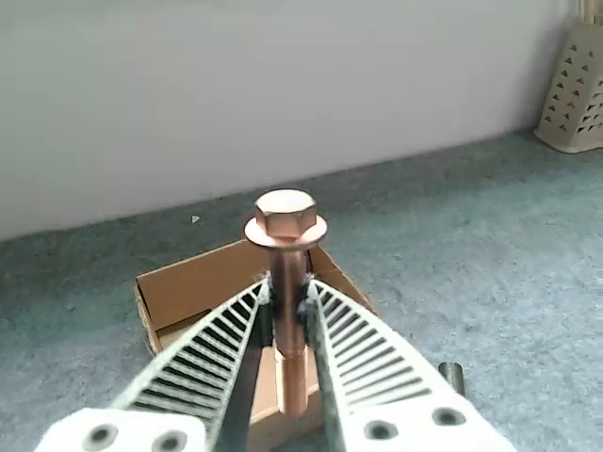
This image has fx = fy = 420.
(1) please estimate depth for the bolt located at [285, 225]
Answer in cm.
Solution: 10.5
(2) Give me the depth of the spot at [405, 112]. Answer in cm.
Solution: 53.8
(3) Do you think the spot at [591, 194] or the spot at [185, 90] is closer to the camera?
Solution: spot at [185, 90]
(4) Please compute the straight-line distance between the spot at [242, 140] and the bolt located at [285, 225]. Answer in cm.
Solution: 39.5
